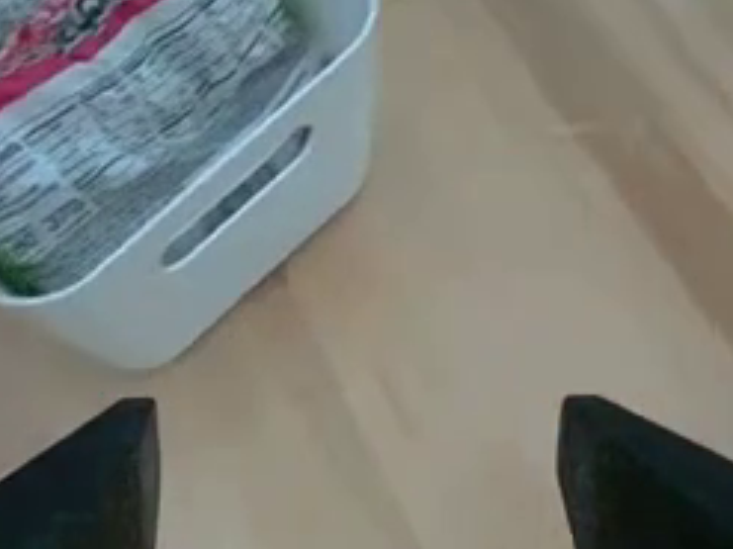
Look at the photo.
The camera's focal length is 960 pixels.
Question: Which is nearer to the camera, would you say: the point at (508, 40) or the point at (313, 4)? Answer in a sentence.
Answer: Between the point at (508, 40) and the point at (313, 4), the lens is nearest to the point at (313, 4).

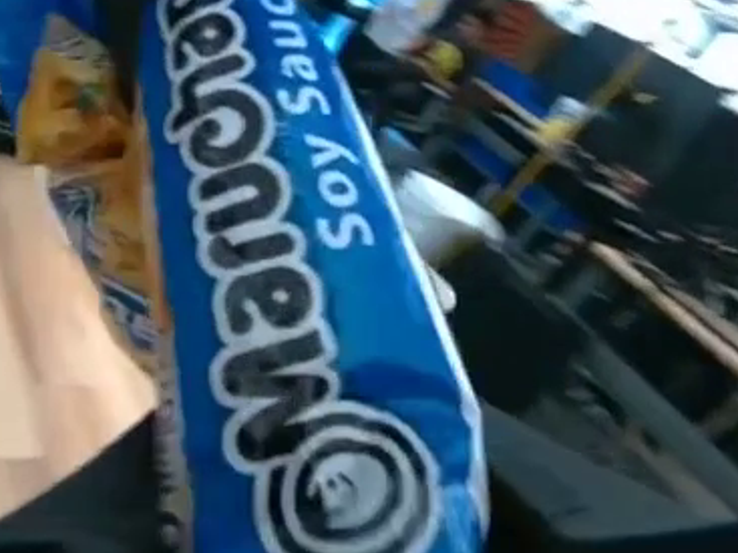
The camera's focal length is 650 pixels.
Question: Which is nearer to the camera, would you say: the point at (616, 222) or the point at (543, 366)? Answer in a sentence.
Answer: Between the point at (616, 222) and the point at (543, 366), the lens is nearest to the point at (543, 366).

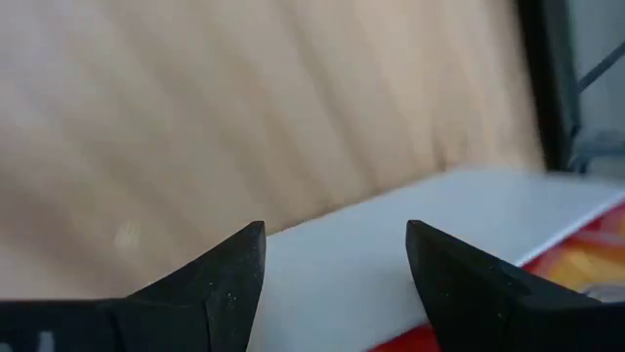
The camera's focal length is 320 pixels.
Question: Which is nearer to the camera, would you say: the point at (368, 205) or the point at (610, 42)? Answer in a sentence.
Answer: Between the point at (368, 205) and the point at (610, 42), the lens is nearest to the point at (368, 205).

